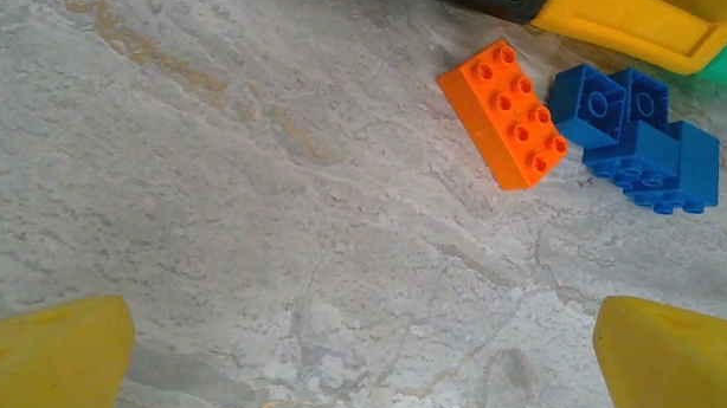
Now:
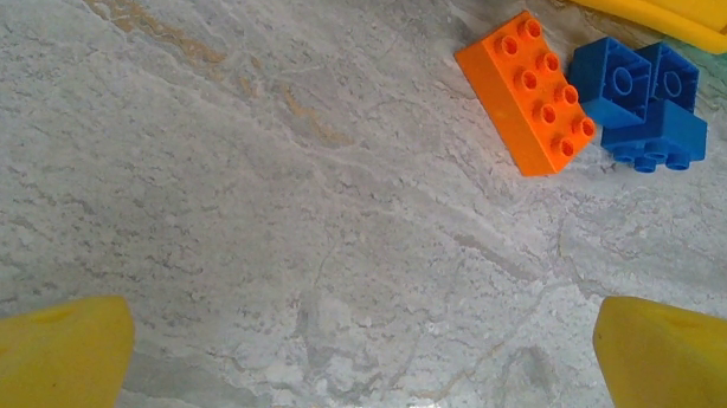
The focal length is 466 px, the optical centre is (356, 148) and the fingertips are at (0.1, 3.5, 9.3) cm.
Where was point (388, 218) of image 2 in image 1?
[375, 229]
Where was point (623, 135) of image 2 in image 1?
[601, 153]
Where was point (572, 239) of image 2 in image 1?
[550, 248]
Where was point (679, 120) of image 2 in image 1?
[651, 139]
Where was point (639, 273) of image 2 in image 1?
[616, 281]
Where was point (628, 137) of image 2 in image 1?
[604, 155]
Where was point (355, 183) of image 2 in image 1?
[345, 198]
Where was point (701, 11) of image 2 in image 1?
[667, 36]
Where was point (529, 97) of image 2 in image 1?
[504, 118]
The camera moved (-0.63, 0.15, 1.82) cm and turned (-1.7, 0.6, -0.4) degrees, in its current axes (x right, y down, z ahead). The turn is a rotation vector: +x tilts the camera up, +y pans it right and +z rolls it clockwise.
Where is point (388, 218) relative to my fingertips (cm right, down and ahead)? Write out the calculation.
In image 1: (375, 229)
Lens distortion: small
Without the rotation = (375, 229) rotated by (1.7, -0.6, 0.4) degrees = (370, 215)
Shift in x = 370 − 388 = -18 px
Pixels from centre = 370 − 356 = 14 px
Depth = (focal length × move right − pixels from centre × move ahead) / shift = (466 × (-0.63) − 14 × 1.82) / (-18) = (-293.58 − 25.48) / (-18) = -319.06 / (-18) = 17.7 cm
Right of the camera = (x − centre x) × depth / focal length = (388 − 356) × 17.7 / 466 = 1.2 cm
Down from the camera = (y − centre y) × depth / focal length = (218 − 148) × 17.7 / 466 = 2.7 cm
Offset = (right, down, depth) − fingertips = (1.2, 2.7, 17.7) − (0.1, 3.5, 9.3) = (1.1, -0.8, 8.4) cm
Would the fingertips close on that exact spot? no
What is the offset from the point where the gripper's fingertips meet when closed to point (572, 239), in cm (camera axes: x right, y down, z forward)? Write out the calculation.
In image 1: (550, 248)
Lens distortion: small
Without the rotation = (550, 248) rotated by (1.7, -0.6, 0.4) degrees = (543, 235)
Shift in x = 543 − 572 = -29 px
Pixels from centre = 543 − 356 = 187 px
Depth = (focal length × move right − pixels from centre × move ahead) / shift = (466 × (-0.63) − 187 × 1.82) / (-29) = (-293.58 − 340.34) / (-29) = -633.92 / (-29) = 21.9 cm
Right of the camera ≈ 10.3 cm
Down from the camera ≈ 4.3 cm
Offset = (right, down, depth) − fingertips = (10.3, 4.3, 21.9) − (0.1, 3.5, 9.3) = (10.2, 0.8, 12.6) cm
Would the fingertips close on that exact spot? no
